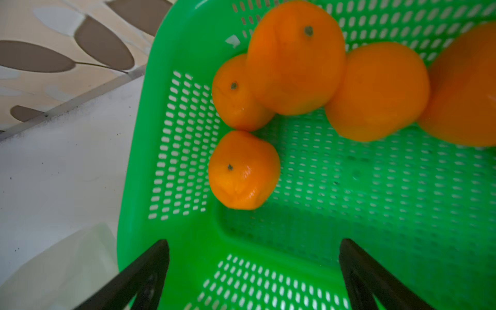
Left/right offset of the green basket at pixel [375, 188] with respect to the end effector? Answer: 12.0cm right
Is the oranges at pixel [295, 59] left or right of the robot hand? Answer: right
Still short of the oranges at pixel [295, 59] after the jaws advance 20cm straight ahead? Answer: no
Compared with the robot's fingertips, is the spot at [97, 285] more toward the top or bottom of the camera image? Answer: bottom
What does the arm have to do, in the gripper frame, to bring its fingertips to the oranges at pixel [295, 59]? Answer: 3.0cm right, then 8.8cm up, then 7.5cm forward
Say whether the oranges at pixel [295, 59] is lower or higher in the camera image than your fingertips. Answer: higher
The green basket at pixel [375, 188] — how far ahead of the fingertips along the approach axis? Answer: 7.6cm
